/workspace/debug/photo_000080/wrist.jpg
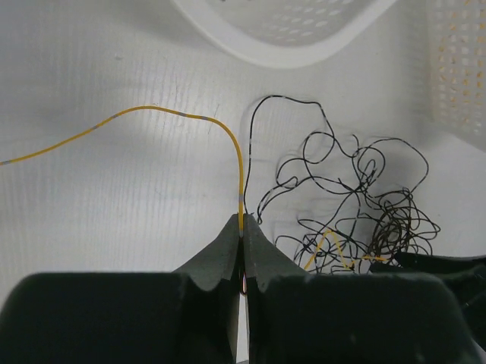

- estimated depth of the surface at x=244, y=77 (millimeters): 233
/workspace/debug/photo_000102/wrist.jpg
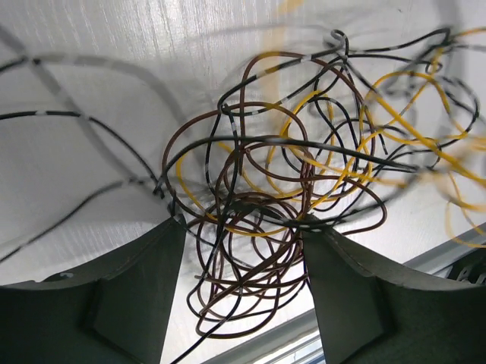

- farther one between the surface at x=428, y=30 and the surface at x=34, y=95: surface at x=428, y=30
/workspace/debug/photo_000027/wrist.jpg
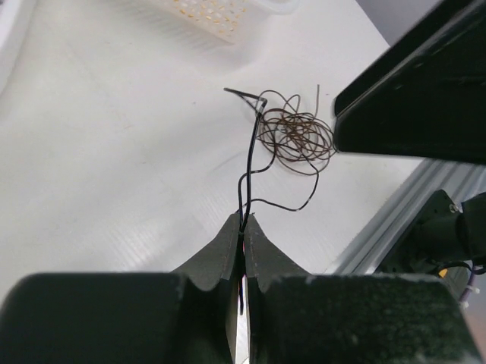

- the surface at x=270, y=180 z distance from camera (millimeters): 358
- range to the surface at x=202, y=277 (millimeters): 75
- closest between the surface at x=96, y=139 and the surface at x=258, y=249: surface at x=258, y=249
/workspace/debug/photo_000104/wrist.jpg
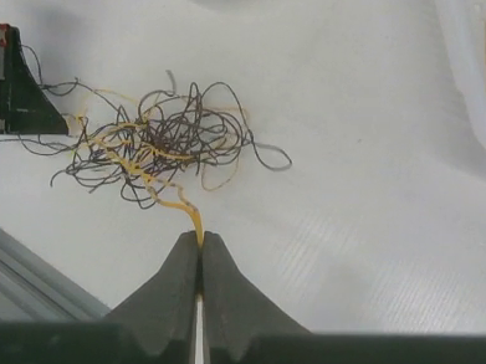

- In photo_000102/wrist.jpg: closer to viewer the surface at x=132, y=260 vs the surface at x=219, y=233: surface at x=132, y=260
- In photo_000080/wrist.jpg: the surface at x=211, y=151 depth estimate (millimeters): 241
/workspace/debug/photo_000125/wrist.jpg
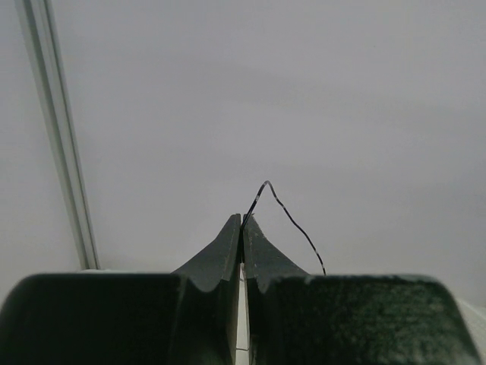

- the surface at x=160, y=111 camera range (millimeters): 489
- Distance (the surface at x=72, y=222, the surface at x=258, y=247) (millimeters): 616
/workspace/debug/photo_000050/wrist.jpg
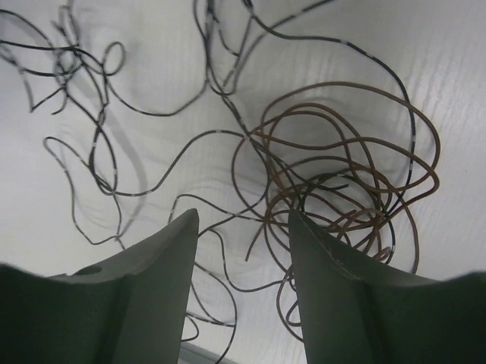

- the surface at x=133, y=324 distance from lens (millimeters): 66
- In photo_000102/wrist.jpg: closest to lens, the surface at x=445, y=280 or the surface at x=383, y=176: surface at x=445, y=280
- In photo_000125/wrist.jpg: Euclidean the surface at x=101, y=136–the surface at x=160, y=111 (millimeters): 119
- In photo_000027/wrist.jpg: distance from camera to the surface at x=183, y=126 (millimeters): 343
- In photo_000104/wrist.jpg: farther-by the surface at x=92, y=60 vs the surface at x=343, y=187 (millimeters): 82
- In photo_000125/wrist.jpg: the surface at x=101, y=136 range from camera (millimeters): 514
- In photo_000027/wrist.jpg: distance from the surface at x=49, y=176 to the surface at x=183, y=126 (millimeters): 144
